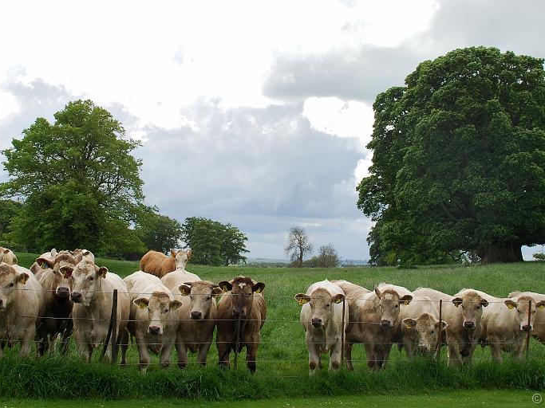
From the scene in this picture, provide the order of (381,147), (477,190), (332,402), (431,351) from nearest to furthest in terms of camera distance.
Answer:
(332,402), (431,351), (477,190), (381,147)

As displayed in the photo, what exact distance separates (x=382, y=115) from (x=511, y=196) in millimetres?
11698

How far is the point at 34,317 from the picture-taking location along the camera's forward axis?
38.2 feet

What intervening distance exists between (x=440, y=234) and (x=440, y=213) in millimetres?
2124

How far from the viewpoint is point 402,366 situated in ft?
39.0

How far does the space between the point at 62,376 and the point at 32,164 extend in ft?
114

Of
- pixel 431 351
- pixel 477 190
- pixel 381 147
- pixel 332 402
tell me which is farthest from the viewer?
pixel 381 147

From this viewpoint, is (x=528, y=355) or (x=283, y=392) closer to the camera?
(x=283, y=392)

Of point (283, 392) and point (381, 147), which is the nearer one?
point (283, 392)

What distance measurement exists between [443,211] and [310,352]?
2665 cm

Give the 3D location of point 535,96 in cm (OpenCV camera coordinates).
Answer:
(1556, -636, 3669)

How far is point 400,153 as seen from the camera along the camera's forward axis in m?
39.8

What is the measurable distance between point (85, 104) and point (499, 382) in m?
40.1

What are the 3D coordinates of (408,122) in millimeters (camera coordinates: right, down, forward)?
(8302, -5008, 37774)

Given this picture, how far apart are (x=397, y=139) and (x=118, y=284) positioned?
96.1 feet

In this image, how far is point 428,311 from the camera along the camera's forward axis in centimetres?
1388

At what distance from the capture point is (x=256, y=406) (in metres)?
10.0

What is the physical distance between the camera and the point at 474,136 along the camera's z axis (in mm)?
35036

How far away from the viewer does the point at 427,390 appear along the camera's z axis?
452 inches

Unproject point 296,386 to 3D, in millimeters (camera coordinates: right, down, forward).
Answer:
(428, 3284, 11030)

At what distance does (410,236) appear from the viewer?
3909cm

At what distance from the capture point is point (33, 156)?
42588 mm

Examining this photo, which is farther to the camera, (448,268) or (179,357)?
(448,268)
